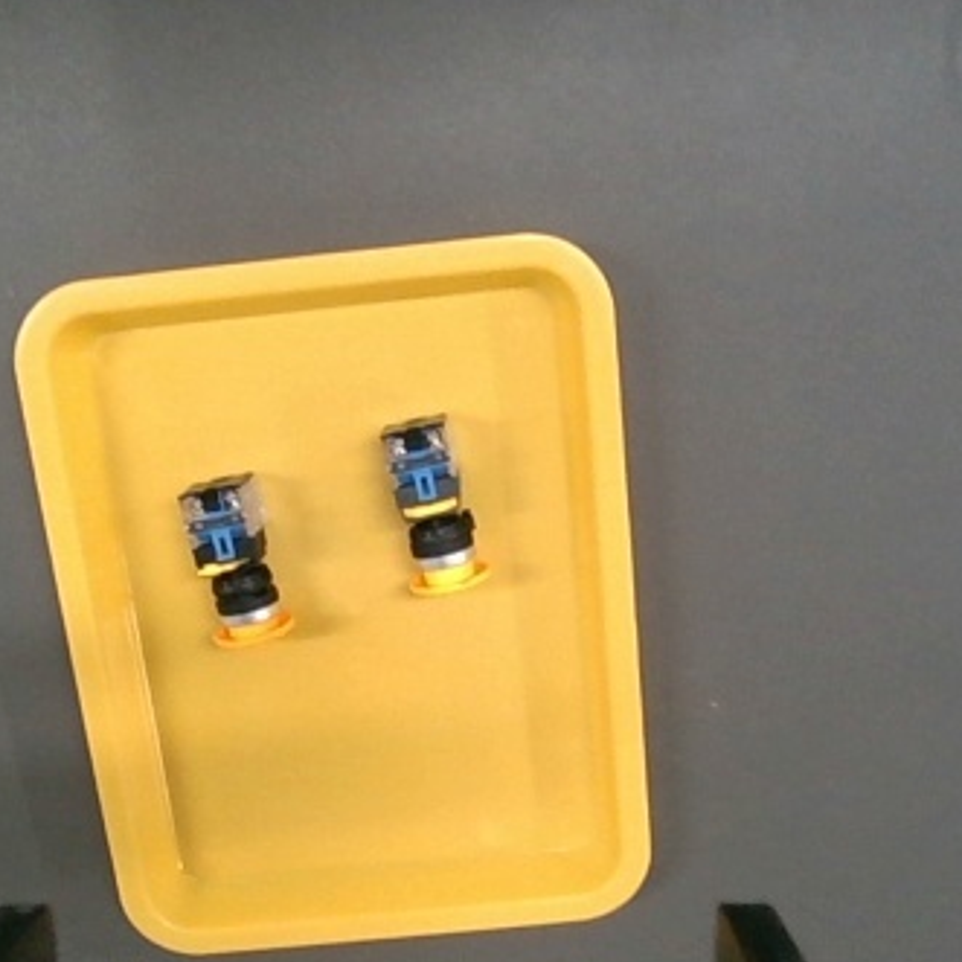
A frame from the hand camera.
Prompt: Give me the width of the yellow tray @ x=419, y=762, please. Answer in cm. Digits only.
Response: 26.5

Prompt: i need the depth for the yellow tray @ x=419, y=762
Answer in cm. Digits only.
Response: 57.6

